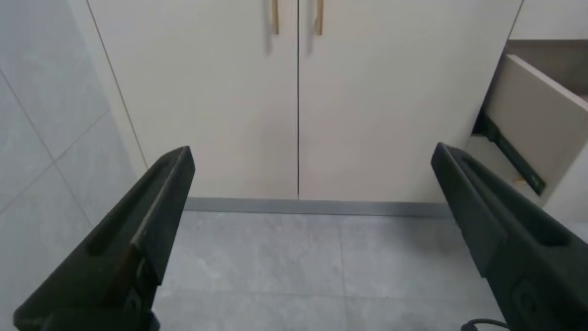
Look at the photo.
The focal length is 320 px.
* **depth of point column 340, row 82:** 28.2 inches.
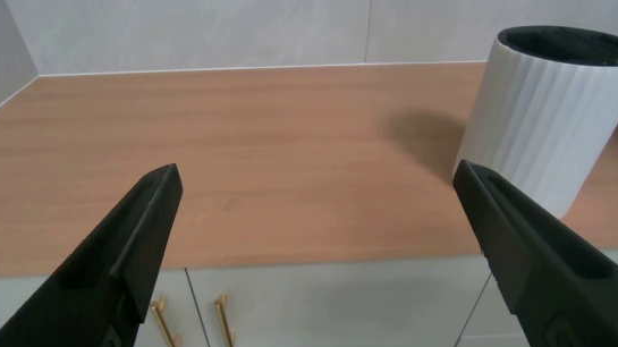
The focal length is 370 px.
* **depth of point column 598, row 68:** 14.0 inches.
